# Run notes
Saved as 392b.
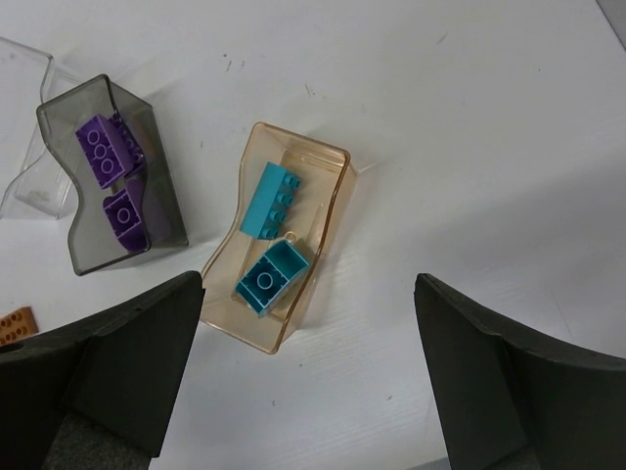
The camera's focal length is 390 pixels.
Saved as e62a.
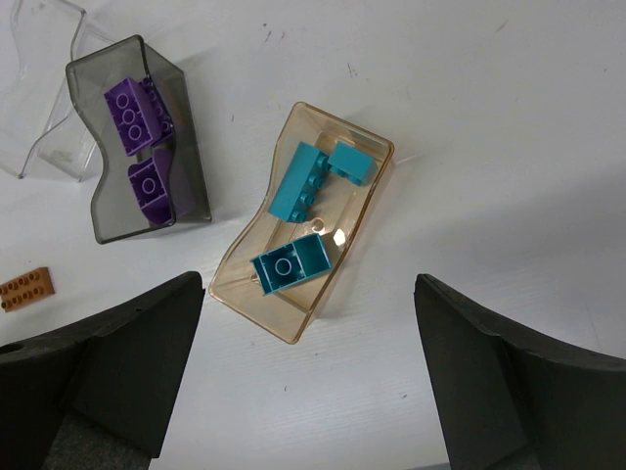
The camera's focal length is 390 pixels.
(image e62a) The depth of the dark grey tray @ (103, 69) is 0.34 metres.
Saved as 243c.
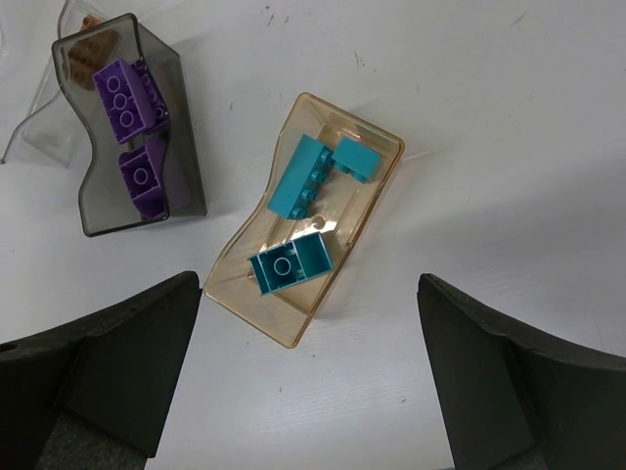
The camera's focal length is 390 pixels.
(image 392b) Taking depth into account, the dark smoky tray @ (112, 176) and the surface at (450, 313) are 0.34 metres apart.
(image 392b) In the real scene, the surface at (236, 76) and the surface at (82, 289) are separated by 0.27 metres, point to point.
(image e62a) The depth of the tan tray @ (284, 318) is 0.34 metres.
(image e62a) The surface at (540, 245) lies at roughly 0.29 metres from the camera.
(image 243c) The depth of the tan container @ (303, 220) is 0.32 metres.
